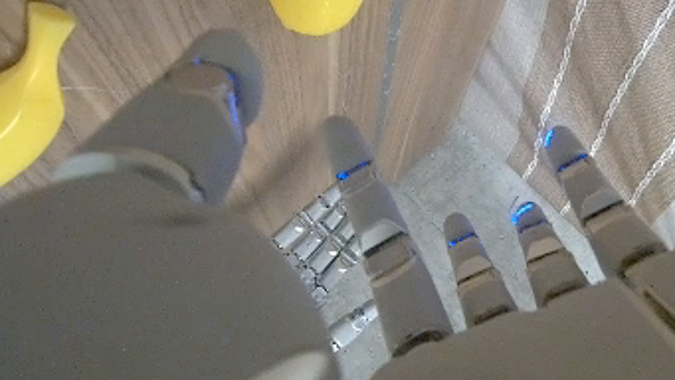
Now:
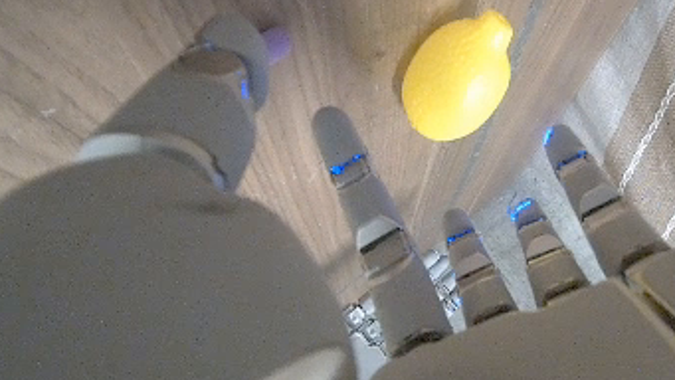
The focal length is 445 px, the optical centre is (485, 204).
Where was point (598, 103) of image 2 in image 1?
[512, 45]
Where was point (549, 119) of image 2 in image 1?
[466, 63]
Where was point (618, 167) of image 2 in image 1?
[536, 108]
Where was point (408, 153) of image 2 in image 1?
[301, 74]
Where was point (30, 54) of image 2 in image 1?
out of view
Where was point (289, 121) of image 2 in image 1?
[139, 2]
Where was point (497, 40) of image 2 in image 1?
out of view
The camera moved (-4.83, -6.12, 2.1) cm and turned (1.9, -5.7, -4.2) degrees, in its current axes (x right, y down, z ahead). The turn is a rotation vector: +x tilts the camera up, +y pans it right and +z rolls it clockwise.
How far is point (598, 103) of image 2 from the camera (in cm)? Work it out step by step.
Same point in image 1: (512, 45)
Lens distortion: small, but non-square pixels can throw off triangulation
Depth ≈ 71.4 cm
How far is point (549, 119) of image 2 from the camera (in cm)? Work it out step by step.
Same point in image 1: (466, 63)
Lens distortion: small, but non-square pixels can throw off triangulation
Depth ≈ 71.4 cm
